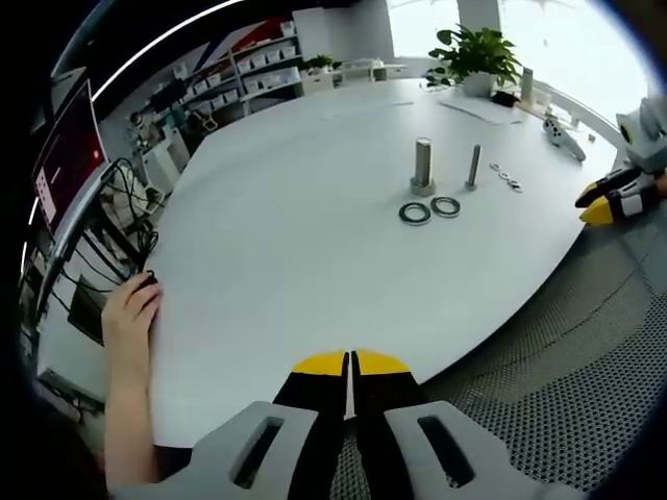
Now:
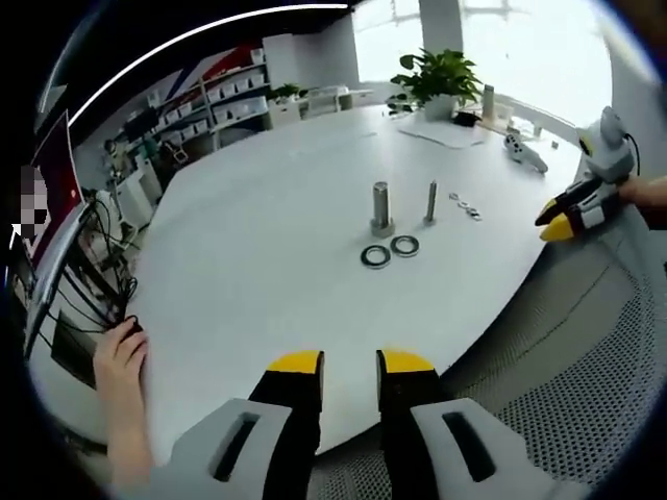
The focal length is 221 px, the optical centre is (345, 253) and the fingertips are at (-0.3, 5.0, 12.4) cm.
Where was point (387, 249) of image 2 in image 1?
[427, 208]
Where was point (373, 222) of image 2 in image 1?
[413, 180]
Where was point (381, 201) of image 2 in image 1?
[424, 157]
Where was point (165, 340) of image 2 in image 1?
[181, 296]
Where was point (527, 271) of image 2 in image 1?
[565, 252]
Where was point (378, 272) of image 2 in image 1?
[417, 229]
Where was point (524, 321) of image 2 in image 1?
[555, 308]
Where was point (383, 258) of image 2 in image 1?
[422, 216]
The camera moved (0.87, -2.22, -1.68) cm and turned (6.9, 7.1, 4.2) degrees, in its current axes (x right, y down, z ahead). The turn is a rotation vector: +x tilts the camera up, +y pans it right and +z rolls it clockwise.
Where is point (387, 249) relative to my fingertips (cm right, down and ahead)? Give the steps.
In image 1: (427, 208)
Lens distortion: too large to triangulate
Depth by eye ≈ 26.5 cm
Right of the camera = (x − centre x) × depth ÷ focal length = (387 − 345) × 26.5 ÷ 221 = 5.0 cm
Down from the camera = (y − centre y) × depth ÷ focal length = (249 − 253) × 26.5 ÷ 221 = -0.5 cm
Offset = (right, down, depth) − fingertips = (5.0, -0.5, 26.5) − (-0.3, 5.0, 12.4) = (5.3, -5.5, 14.1) cm
Between the fingers? no
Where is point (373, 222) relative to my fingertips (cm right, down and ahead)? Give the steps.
In image 1: (413, 180)
Lens distortion: too large to triangulate
Depth by eye ≈ 28.3 cm
Right of the camera = (x − centre x) × depth ÷ focal length = (373 − 345) × 28.3 ÷ 221 = 3.6 cm
Down from the camera = (y − centre y) × depth ÷ focal length = (222 − 253) × 28.3 ÷ 221 = -4.0 cm
Offset = (right, down, depth) − fingertips = (3.6, -4.0, 28.3) − (-0.3, 5.0, 12.4) = (3.9, -9.0, 15.9) cm
Between the fingers? no
